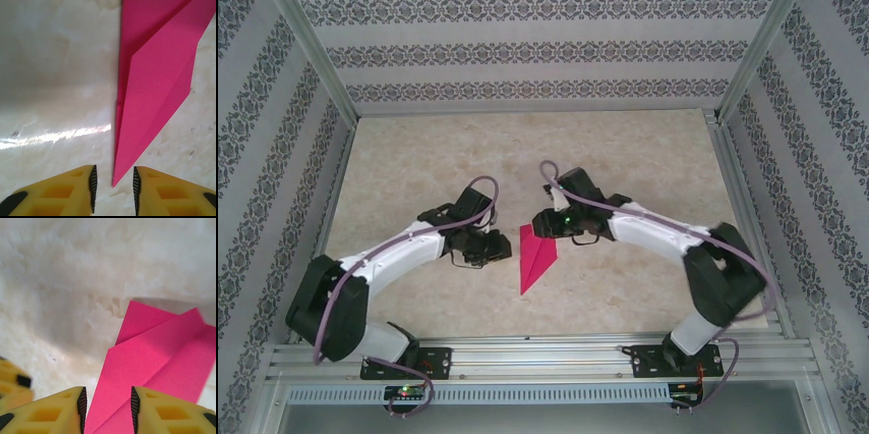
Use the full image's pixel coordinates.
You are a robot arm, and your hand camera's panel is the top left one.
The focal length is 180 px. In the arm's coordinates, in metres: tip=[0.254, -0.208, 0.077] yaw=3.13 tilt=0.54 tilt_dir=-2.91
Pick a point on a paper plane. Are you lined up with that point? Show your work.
Paper plane: at (158, 85)
Where the gripper would land: (76, 128)
Error right in the picture ≈ 0.080 m
Error up in the picture ≈ 0.030 m
Picture right, in the arm's axes = (cos(yaw), sin(yaw)) = (cos(3.13), sin(3.13)) = (-1.000, 0.012)
Picture up, in the arm's axes = (-sin(yaw), cos(yaw)) = (-0.012, -1.000)
Move = error right × picture right + error up × picture up = 0.080 × (-1.000, 0.012) + 0.030 × (-0.012, -1.000) = (-0.080, -0.029) m
New position = tip + move = (0.254, -0.208) + (-0.080, -0.029) = (0.174, -0.237) m
Length of the move = √((-0.080)² + (-0.029)²) = 0.085 m
Lined up (within 0.02 m)? 0.085 ≥ 0.02, so no
